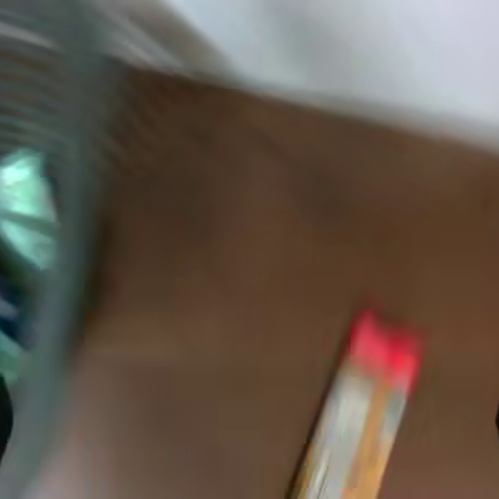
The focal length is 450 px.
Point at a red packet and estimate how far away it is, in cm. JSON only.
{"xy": [366, 404], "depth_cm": 48.2}
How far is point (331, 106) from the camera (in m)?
0.61
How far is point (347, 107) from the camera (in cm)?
61.4
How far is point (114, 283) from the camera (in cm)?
48.2
